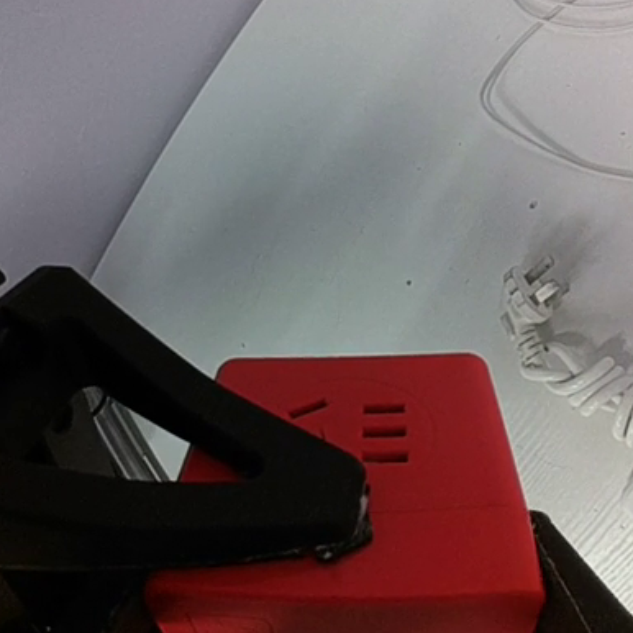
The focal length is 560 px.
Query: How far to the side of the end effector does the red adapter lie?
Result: right by 1.4cm
